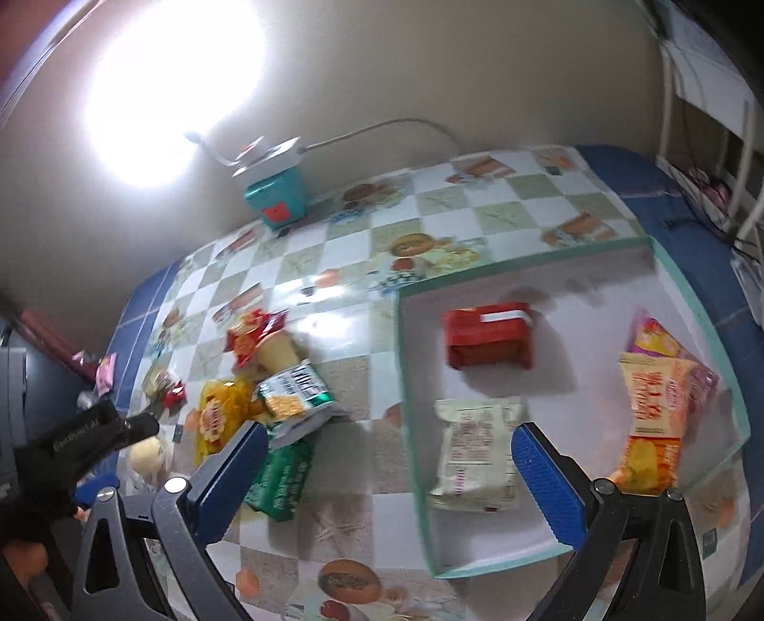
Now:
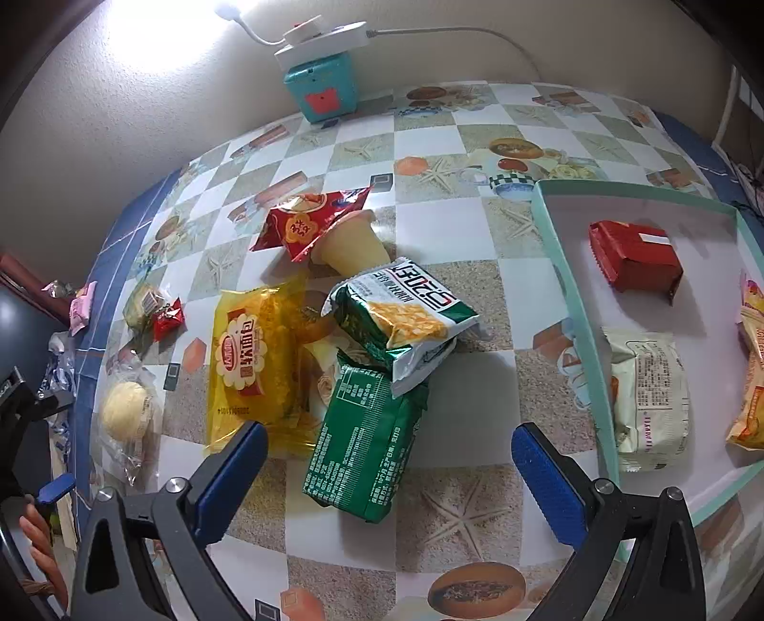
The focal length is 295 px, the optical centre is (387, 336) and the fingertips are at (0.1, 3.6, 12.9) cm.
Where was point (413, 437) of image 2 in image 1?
[301, 472]
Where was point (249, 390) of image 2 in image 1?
[216, 442]
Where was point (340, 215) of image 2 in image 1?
[266, 334]
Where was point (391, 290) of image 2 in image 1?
[285, 387]
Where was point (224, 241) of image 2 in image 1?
[209, 338]
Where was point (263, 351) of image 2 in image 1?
[224, 421]
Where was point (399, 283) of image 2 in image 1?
[291, 382]
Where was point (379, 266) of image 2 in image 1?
[287, 369]
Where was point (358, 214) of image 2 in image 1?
[277, 333]
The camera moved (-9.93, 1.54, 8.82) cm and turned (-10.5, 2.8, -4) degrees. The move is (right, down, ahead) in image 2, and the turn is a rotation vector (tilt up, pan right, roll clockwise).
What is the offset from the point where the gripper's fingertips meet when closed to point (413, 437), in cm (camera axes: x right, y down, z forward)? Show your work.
Same point in image 1: (301, 472)
Lens distortion: too large to triangulate
Depth ≈ 13.4 cm
Right of the camera ≈ 1.2 cm
Down from the camera ≈ 4.8 cm
From the fingertips = (right, down, depth) - fingertips = (1.2, 4.8, 13.4) - (0.1, 3.6, 12.9) = (1.1, 1.2, 0.5) cm
Between the fingers? maybe
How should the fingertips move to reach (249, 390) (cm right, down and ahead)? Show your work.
Same point in image 1: (216, 442)
Lens distortion: too large to triangulate
Depth ≈ 13.8 cm
Right of the camera ≈ -7.1 cm
Down from the camera ≈ 2.8 cm
From the fingertips = (right, down, depth) - fingertips = (-7.1, 2.8, 13.8) - (0.1, 3.6, 12.9) = (-7.2, -0.8, 0.9) cm
Between the fingers? no
